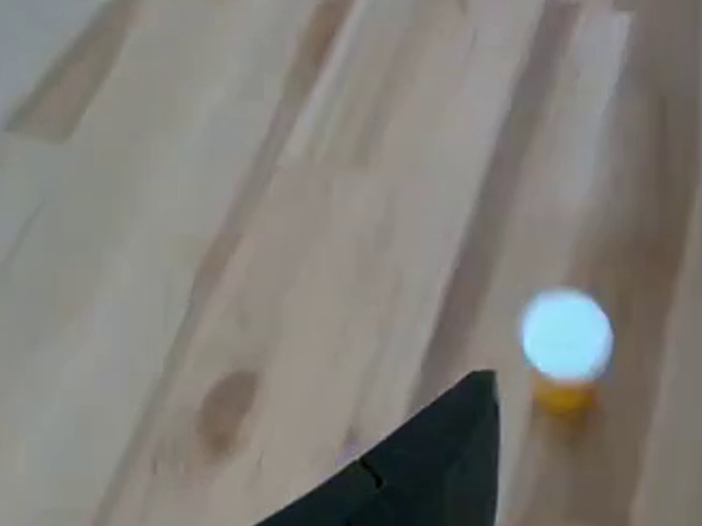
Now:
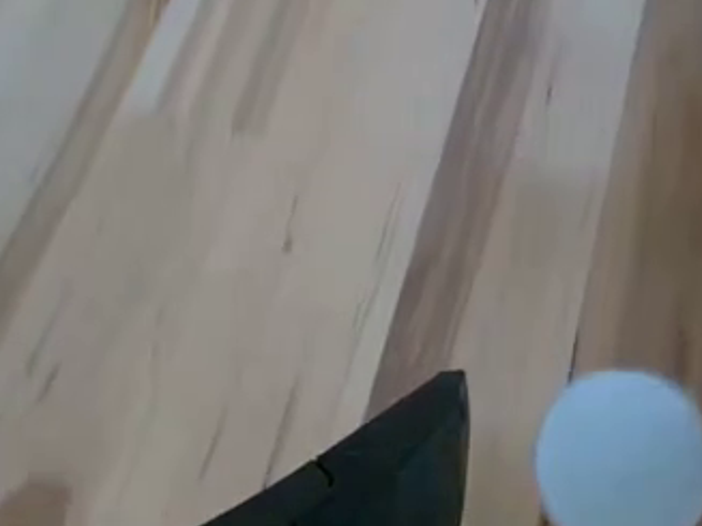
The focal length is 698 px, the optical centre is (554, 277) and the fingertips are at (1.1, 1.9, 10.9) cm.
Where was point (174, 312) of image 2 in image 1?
[314, 283]
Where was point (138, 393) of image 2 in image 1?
[293, 329]
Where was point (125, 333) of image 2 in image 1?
[285, 295]
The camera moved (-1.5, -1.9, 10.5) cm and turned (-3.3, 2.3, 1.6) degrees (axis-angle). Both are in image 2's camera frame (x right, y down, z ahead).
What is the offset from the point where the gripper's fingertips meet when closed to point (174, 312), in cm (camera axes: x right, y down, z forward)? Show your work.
Same point in image 1: (314, 283)
Lens distortion: small
Without the rotation = (314, 283) rotated by (3.3, -2.3, -1.6) degrees = (282, 250)
Disparity in x = 282 - 174 = 108 px
Pixels from centre = 282 - 554 = -272 px
Depth = (focal length * move right - pixels from centre * move ahead) / disparity = (698 * (-1.5) - (-272) * 10.5) / 108 = (-1047 - (-2856)) / 108 = 1809 / 108 = 16.8 cm
Right of the camera = (x - centre x) * depth / focal length = (174 - 554) * 16.8 / 698 = -9.1 cm
Down from the camera = (y - centre y) * depth / focal length = (312 - 277) * 16.8 / 698 = 0.8 cm
Offset = (right, down, depth) - fingertips = (-9.1, 0.8, 16.8) - (1.1, 1.9, 10.9) = (-10.2, -1.1, 5.9) cm
Between the fingers? no
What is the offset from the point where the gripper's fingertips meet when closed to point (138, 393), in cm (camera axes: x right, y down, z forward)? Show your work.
Same point in image 1: (293, 329)
Lens distortion: small
Without the rotation = (293, 329) rotated by (3.3, -2.3, -1.6) degrees = (262, 297)
Disparity in x = 262 - 138 = 124 px
Pixels from centre = 262 - 554 = -292 px
Depth = (focal length * move right - pixels from centre * move ahead) / disparity = (698 * (-1.5) - (-292) * 10.5) / 124 = (-1047 - (-3066)) / 124 = 2019 / 124 = 16.3 cm
Right of the camera = (x - centre x) * depth / focal length = (138 - 554) * 16.3 / 698 = -9.7 cm
Down from the camera = (y - centre y) * depth / focal length = (393 - 277) * 16.3 / 698 = 2.7 cm
Offset = (right, down, depth) - fingertips = (-9.7, 2.7, 16.3) - (1.1, 1.9, 10.9) = (-10.8, 0.8, 5.4) cm
Between the fingers? no
